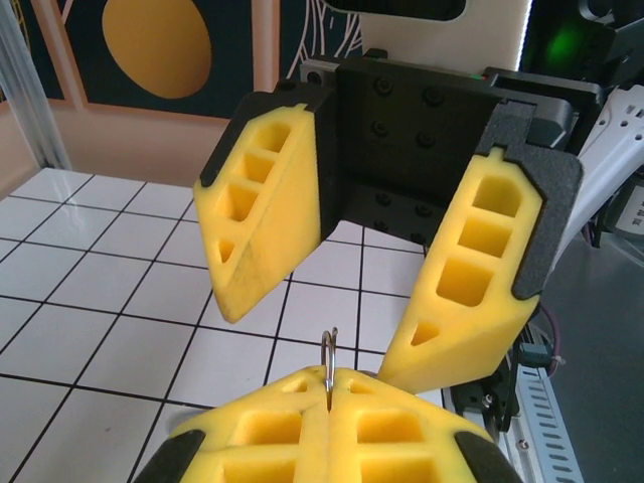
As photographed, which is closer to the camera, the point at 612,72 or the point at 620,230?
the point at 612,72

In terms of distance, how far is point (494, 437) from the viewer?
1.366 feet

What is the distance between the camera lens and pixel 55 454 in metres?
0.370

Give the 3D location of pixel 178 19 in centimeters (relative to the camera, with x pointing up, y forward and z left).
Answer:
(34.7, 61.1, 21.9)

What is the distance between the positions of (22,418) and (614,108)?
0.652 metres

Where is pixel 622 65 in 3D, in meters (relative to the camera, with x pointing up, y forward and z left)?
(0.096, 0.213, -0.163)

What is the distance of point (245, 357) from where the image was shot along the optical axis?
46.6 cm

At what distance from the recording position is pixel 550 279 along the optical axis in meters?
0.610

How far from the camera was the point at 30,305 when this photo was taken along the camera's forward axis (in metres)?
0.496

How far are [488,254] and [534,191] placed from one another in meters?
0.019

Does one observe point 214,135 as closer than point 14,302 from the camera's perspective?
No

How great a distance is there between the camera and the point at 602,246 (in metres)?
0.687

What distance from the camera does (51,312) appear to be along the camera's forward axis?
490 millimetres

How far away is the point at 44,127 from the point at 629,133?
89.4 cm

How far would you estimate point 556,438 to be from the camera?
16.58 inches

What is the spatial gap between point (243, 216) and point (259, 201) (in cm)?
1.2

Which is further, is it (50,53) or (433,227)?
(50,53)

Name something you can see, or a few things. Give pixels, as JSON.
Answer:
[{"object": "keyring", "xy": [327, 352]}]
